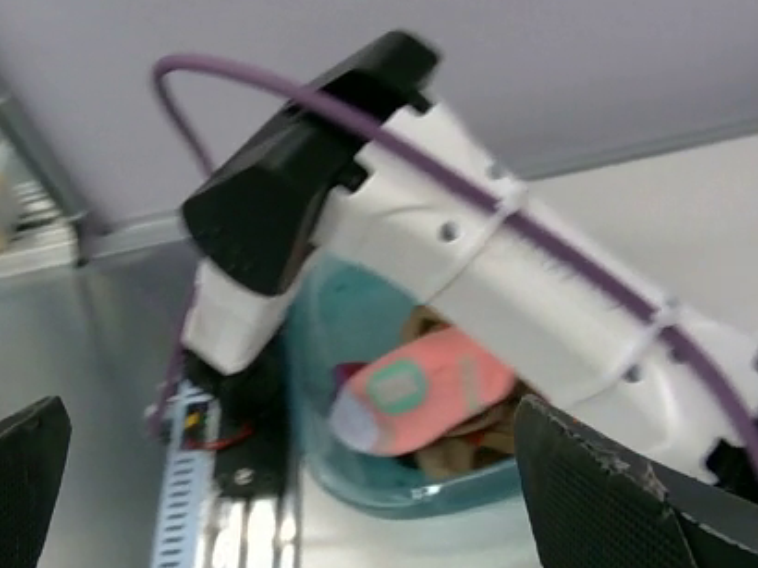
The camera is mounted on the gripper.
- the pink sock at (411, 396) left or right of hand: Right
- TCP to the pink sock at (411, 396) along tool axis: 0.241 m
